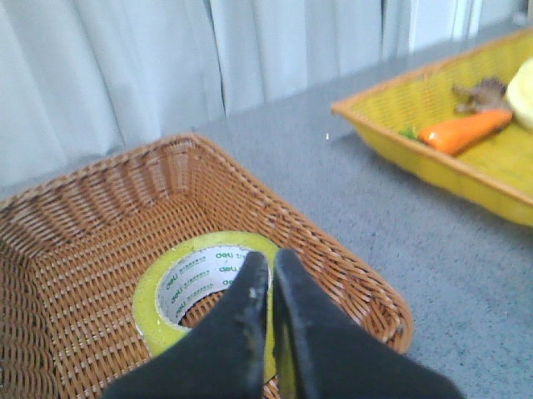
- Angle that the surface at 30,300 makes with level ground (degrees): 66
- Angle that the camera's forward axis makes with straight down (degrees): 54
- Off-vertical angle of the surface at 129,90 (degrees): 7
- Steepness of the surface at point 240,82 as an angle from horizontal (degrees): 84
